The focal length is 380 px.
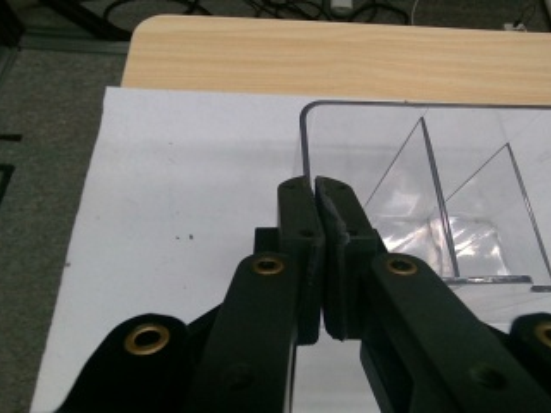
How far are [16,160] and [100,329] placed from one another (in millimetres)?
930

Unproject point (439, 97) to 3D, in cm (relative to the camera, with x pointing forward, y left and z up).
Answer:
(28.0, -12.6, 8.3)

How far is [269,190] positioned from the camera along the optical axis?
0.22 meters

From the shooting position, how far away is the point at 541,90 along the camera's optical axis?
0.29m

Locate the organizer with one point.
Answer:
[472, 198]

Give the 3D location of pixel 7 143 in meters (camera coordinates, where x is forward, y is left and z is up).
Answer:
(0.938, 0.662, 0.156)

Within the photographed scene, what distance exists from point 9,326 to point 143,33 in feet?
2.46

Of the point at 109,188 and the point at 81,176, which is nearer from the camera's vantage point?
the point at 109,188

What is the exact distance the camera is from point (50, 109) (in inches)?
38.69

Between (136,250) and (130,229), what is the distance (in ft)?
0.04

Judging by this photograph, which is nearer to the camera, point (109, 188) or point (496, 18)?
point (109, 188)

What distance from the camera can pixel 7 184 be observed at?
894mm

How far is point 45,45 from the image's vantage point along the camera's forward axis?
104.7 cm

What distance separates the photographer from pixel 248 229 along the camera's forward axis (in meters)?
0.21

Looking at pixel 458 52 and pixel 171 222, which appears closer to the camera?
pixel 171 222

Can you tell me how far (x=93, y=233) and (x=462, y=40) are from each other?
1.028 feet

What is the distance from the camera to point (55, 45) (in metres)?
1.05

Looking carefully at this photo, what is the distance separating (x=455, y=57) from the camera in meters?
0.30
